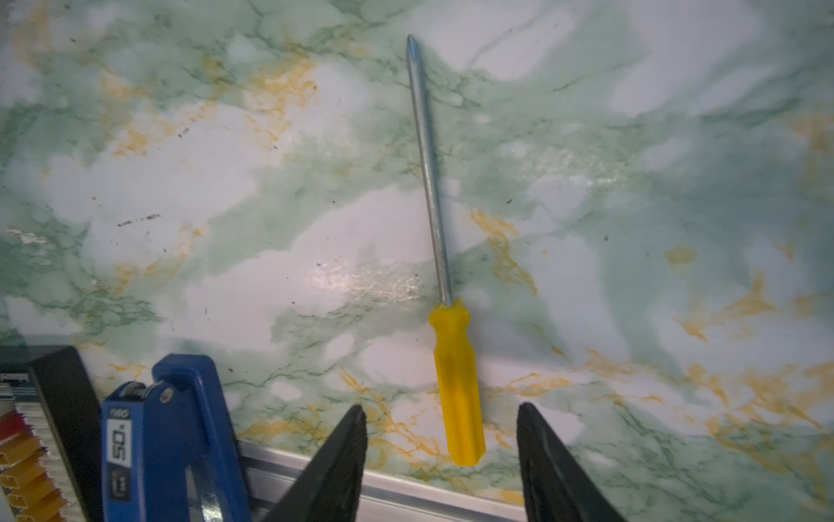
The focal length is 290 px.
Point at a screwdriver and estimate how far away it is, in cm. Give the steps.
Location: (450, 314)
Edge pixels: (414, 38), (467, 466)
Size in pixels = sqrt((467 - 414)**2 + (466 - 38)**2) = 431 px
Actual size ~ 15.8 cm
Distance from the camera = focal length * actual size / size in pixels = 290 * 15.8 / 431 = 10.6 cm
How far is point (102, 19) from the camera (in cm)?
12.1
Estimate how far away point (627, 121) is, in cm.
10.0
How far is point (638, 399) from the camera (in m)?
0.122
